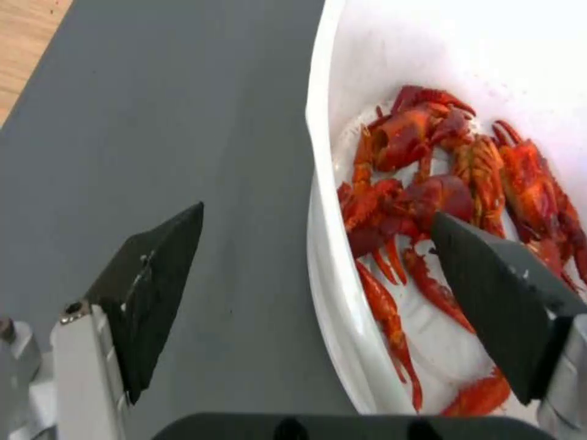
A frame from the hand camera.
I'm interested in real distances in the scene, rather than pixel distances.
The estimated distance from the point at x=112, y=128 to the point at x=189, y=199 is 6 cm.
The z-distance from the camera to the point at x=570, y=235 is 18 cm.
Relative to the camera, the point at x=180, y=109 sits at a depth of 19 cm.
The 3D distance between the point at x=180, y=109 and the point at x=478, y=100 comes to 20 cm.
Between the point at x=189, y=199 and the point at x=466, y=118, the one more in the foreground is the point at x=189, y=199.
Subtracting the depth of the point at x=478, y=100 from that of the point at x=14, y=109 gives -3 cm.
